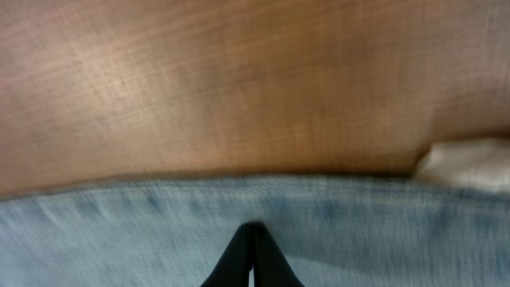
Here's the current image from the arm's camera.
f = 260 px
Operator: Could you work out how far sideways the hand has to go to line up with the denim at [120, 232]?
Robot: About 5.5 centimeters to the left.
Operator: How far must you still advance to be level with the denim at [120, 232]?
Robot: The denim at [120, 232] is 1.0 centimeters ahead.
